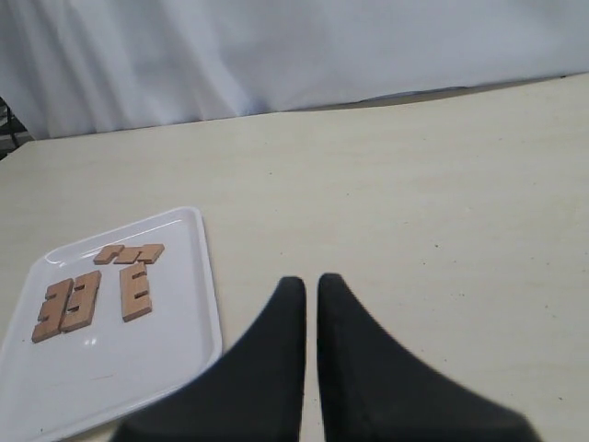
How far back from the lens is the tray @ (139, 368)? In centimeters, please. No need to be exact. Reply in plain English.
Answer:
Relative to the camera, the tray @ (139, 368) sits at a depth of 37 centimetres.
